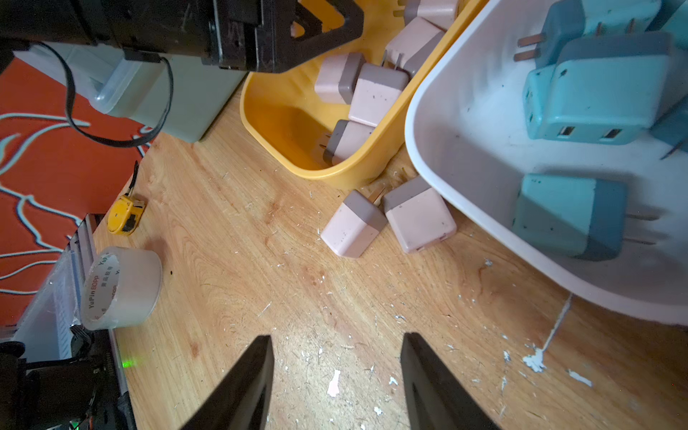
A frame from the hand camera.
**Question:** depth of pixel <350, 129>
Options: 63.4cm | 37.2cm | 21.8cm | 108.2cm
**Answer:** 21.8cm

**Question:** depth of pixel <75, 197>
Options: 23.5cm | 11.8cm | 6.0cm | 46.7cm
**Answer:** 46.7cm

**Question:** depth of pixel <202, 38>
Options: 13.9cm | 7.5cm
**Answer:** 13.9cm

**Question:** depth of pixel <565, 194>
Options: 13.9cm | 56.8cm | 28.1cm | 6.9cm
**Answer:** 13.9cm

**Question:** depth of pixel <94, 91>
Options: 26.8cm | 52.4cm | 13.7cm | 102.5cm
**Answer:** 26.8cm

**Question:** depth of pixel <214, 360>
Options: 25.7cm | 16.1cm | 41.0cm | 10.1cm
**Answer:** 25.7cm

